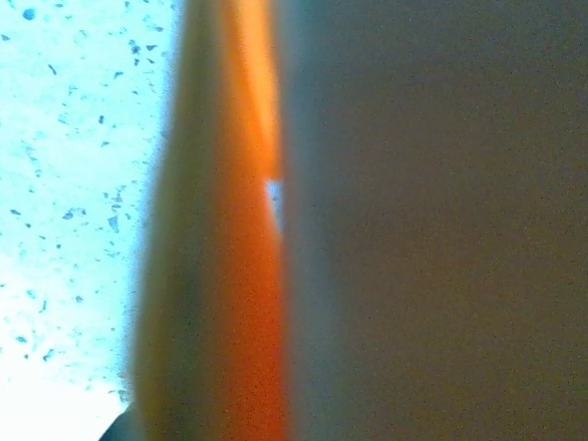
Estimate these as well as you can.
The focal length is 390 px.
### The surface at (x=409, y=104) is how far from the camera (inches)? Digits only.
4.7

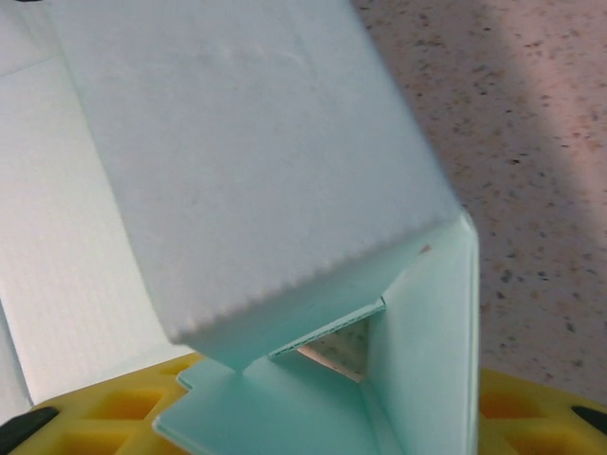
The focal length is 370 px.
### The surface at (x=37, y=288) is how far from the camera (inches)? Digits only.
6.4

